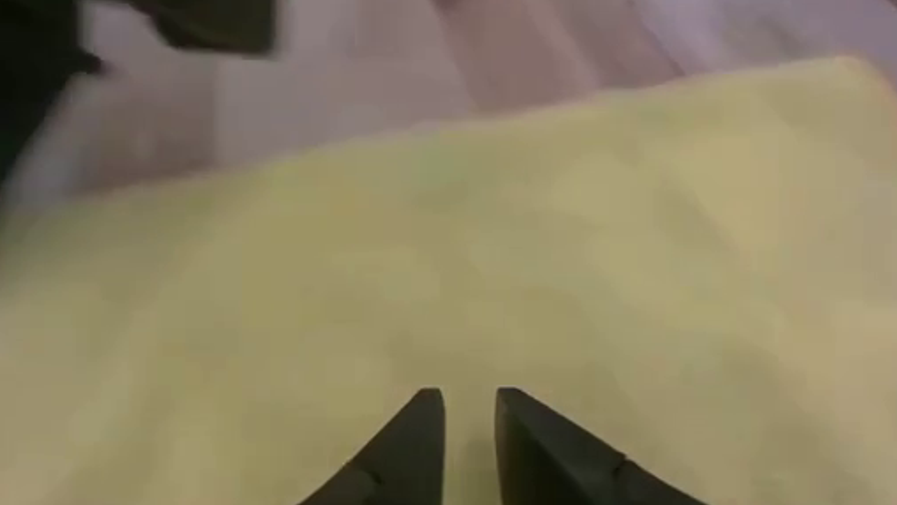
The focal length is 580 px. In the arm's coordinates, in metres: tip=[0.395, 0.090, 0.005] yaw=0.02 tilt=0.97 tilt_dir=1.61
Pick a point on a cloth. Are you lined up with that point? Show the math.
Cloth: at (468, 414)
Going straight down, the gripper lands at: (463, 448)
Offset right in the image ~ 0.001 m
Offset up in the image ~ 0.009 m
Image right, in the arm's axes = (cos(yaw), sin(yaw)) = (cos(0.02), sin(0.02)) = (1.000, 0.020)
Image up, in the arm's axes = (-sin(yaw), cos(yaw)) = (-0.020, 1.000)
Move = offset right * image right + offset up * image up = 0.001 * (1.000, 0.020) + 0.009 * (-0.020, 1.000) = (0.001, 0.009) m
Goal = tip + move = (0.395, 0.090) + (0.001, 0.009) = (0.396, 0.099) m
Length of the move = sqrt(0.001**2 + 0.009**2) = 0.009 m
Lined up (within 0.02 m)? 0.009 < 0.02, so yes
